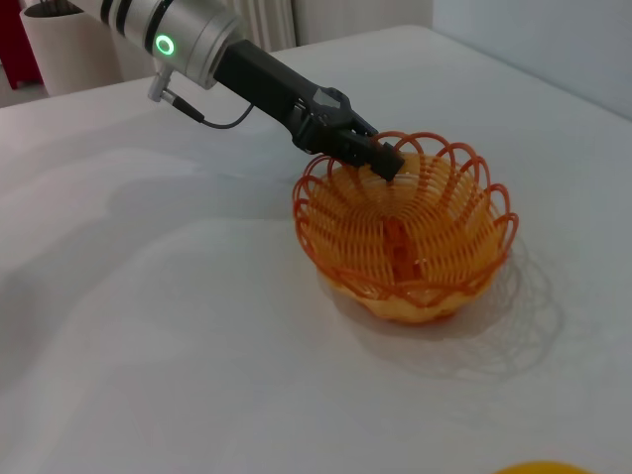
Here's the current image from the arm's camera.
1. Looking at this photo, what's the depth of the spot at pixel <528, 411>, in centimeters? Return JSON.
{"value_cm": 28.0}
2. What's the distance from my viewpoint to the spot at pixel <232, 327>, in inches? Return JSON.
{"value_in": 13.6}
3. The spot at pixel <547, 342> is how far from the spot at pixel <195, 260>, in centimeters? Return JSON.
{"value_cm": 22.3}
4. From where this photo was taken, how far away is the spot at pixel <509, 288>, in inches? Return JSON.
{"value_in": 13.8}
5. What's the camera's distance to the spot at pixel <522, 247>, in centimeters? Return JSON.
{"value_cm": 38.2}
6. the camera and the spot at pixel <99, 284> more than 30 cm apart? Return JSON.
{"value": true}
